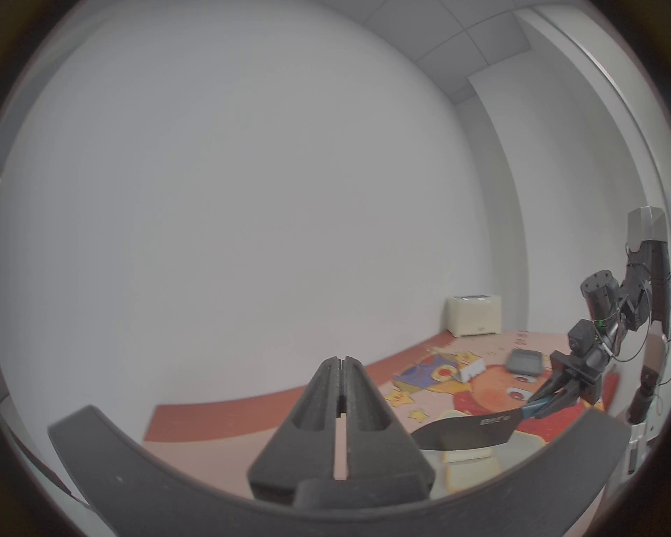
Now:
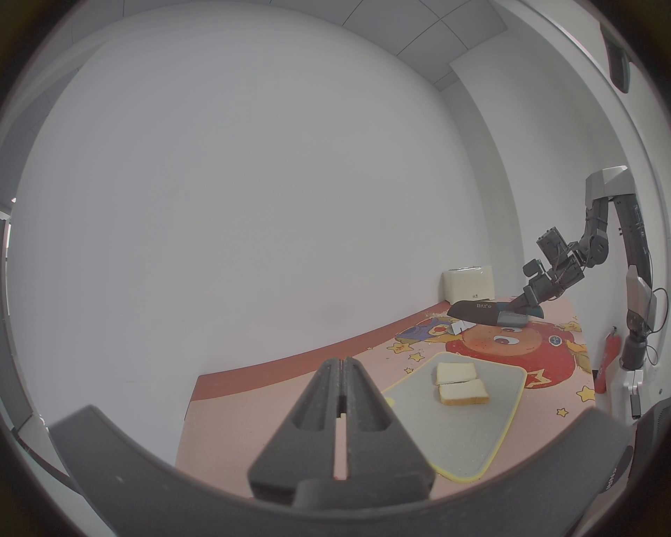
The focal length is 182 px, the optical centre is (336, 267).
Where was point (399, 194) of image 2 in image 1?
[410, 209]
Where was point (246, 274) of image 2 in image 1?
[216, 294]
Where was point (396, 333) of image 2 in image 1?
[393, 373]
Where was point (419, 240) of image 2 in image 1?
[427, 263]
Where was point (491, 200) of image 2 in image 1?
[499, 223]
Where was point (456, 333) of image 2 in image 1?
[464, 380]
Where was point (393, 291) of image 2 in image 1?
[394, 321]
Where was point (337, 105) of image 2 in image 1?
[349, 102]
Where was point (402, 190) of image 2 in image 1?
[413, 205]
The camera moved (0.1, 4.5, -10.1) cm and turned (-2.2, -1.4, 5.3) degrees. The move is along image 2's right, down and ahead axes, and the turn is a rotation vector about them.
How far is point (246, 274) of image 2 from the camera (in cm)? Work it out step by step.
Same point in image 1: (216, 294)
Lens distortion: too large to triangulate
Estimated depth ~ 42.6 cm
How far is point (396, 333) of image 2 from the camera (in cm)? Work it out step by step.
Same point in image 1: (393, 373)
Lens distortion: too large to triangulate
Estimated depth ~ 54.5 cm
